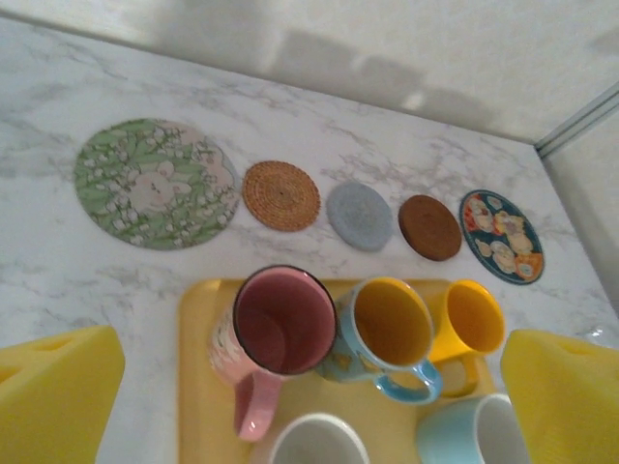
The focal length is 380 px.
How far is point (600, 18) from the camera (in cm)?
58.5
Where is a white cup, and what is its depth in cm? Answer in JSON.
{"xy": [316, 439], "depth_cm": 30.4}
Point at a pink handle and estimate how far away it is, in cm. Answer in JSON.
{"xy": [256, 391], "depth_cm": 26.7}
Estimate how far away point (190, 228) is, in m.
0.425
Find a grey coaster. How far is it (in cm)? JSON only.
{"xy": [358, 212], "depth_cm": 53.3}
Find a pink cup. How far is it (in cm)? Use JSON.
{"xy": [276, 333], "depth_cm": 39.6}
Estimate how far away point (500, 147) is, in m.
0.780
